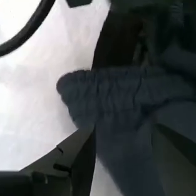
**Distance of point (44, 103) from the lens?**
238 millimetres

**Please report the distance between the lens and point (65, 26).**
291 millimetres

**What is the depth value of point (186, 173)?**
67 millimetres

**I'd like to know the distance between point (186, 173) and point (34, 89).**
212 millimetres

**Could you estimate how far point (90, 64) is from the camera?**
258 millimetres

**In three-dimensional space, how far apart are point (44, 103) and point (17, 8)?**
174 millimetres

